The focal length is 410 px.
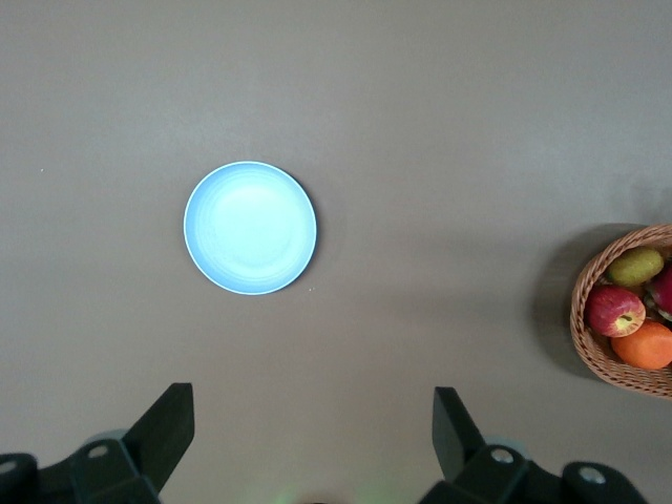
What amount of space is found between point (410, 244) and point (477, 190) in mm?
126

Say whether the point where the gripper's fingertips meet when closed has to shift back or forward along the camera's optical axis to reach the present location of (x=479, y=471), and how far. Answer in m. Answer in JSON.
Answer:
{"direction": "back", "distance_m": 0.065}

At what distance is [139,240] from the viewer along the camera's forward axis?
63.4 cm

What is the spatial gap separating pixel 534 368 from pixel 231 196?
547 mm

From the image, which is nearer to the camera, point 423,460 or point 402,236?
point 402,236

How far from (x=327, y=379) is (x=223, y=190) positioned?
341mm

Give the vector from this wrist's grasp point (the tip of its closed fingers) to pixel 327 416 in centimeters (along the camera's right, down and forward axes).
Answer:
(-1.0, 20.3, 51.0)

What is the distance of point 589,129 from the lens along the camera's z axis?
580 millimetres

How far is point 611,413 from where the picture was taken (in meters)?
0.65

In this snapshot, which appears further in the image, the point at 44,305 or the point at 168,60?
the point at 44,305

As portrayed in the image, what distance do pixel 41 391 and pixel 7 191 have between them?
33.5 centimetres

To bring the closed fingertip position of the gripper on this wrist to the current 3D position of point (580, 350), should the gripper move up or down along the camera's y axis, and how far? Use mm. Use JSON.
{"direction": "down", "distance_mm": 71}

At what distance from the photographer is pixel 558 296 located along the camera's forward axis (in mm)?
625

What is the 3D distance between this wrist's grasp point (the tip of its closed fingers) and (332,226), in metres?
0.47

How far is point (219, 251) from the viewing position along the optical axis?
62.5cm

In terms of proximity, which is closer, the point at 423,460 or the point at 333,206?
the point at 333,206

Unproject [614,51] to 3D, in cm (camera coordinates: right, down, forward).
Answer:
(38.2, -28.4, 56.0)

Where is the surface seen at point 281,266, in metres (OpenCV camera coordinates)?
(-0.087, 0.015, 0.621)

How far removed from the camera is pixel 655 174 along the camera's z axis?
587mm

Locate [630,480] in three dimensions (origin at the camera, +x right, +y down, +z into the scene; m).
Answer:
(0.484, 0.372, 0.672)

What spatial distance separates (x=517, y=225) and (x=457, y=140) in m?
0.16

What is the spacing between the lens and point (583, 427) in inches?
25.99

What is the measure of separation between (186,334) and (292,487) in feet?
1.06

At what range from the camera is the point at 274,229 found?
62.0cm

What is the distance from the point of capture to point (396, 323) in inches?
25.29
